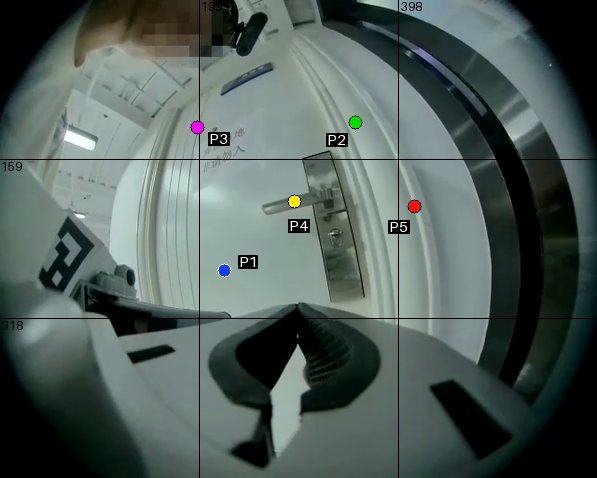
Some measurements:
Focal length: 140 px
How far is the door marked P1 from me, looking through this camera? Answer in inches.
13.5 in
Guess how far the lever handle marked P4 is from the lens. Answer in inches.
9.6 in
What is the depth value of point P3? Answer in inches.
18.6 in
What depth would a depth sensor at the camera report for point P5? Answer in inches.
7.7 in
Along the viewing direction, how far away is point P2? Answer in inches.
9.5 in
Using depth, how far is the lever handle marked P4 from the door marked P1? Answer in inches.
10.3 in
